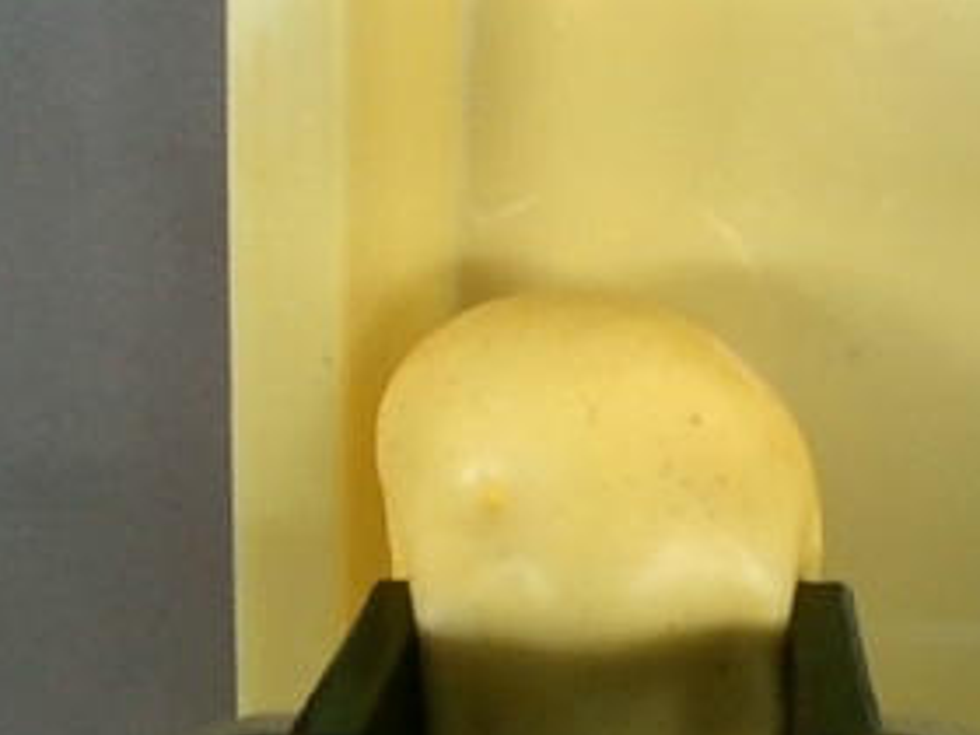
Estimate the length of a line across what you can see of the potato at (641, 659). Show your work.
True size ≈ 3.8 cm
Edge pixels: (425, 659), (778, 659)
Size in pixels = 778 − 425 = 353 px
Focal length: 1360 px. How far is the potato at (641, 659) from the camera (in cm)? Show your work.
Depth = focal length × true size ÷ size in pixels = 1360 × 3.8 ÷ 353 = 14.6 cm
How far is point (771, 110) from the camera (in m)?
0.196
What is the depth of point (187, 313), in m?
0.203
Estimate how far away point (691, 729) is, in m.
0.144
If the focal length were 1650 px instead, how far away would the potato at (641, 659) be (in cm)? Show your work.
Depth = focal length × true size ÷ size in pixels = 1650 × 3.8 ÷ 353 = 17.8 cm
